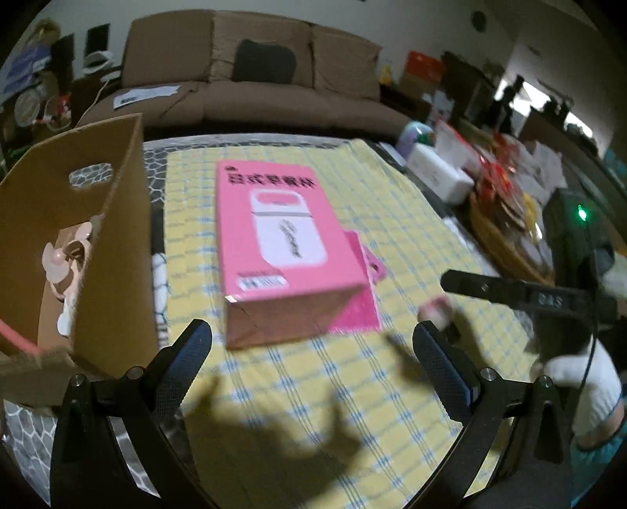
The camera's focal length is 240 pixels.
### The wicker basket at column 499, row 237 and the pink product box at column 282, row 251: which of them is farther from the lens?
the wicker basket

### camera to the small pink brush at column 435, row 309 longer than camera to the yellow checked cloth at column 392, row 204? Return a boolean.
false

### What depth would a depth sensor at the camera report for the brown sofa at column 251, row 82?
around 104.5 cm

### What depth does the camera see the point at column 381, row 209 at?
around 43.7 cm

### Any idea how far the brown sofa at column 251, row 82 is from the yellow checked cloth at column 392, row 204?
around 111.7 cm

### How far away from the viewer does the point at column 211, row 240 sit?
around 29.3 cm

